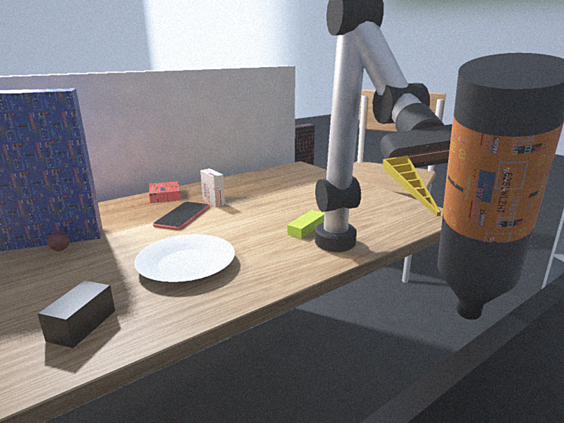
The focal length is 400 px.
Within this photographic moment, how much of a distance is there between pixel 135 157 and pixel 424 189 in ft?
2.96

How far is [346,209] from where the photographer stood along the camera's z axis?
0.80m

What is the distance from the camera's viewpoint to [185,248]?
81.5 centimetres

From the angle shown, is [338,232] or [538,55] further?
[338,232]

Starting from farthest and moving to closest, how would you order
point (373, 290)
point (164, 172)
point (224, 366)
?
point (373, 290) → point (224, 366) → point (164, 172)

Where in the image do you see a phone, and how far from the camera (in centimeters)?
(181, 216), 96.7 centimeters

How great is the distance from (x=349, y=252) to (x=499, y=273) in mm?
402

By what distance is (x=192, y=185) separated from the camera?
120.5 centimetres

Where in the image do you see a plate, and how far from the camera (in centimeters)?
[184, 258], 78.1 centimeters

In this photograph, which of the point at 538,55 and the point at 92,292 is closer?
the point at 538,55

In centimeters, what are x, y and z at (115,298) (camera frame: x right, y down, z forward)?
(-27.4, 14.4, 66.4)

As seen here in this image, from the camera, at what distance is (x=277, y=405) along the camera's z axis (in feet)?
4.21

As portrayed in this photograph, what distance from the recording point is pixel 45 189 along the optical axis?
804 millimetres

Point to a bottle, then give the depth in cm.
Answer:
[498, 171], 35.0 cm

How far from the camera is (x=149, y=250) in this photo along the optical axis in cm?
78.5

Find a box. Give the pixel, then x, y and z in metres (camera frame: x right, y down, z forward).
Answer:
(164,192), at (-0.312, -0.052, 1.070)

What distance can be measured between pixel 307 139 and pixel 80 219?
6.387ft

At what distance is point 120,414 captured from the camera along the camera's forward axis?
1.26 meters

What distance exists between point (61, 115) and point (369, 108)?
5.490ft

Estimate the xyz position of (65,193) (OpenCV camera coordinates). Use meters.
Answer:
(-0.439, -0.037, 0.818)

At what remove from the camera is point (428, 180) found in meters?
1.94
